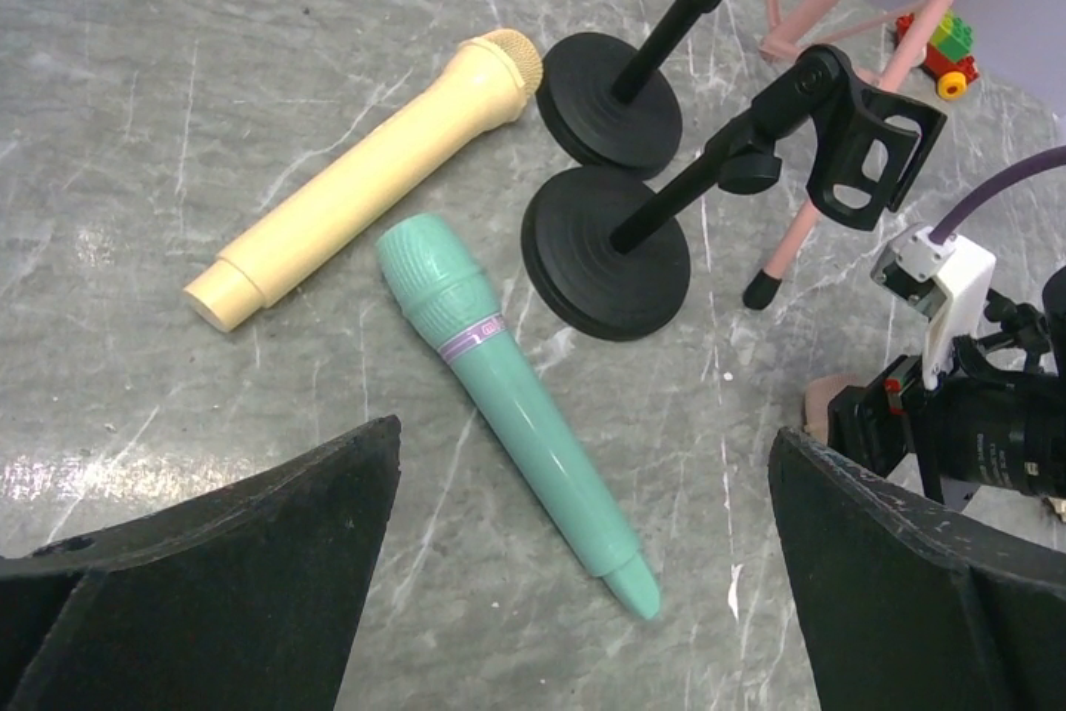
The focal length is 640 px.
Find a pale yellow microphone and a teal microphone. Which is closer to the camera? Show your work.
Pale yellow microphone: at (473, 99), depth ≈ 34.9 cm
Teal microphone: at (437, 282), depth ≈ 30.3 cm
Comparison: 30.3 < 34.9
Closer to the camera: teal microphone
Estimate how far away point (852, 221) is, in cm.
26.4
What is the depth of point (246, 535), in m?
0.087
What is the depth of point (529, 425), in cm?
31.6
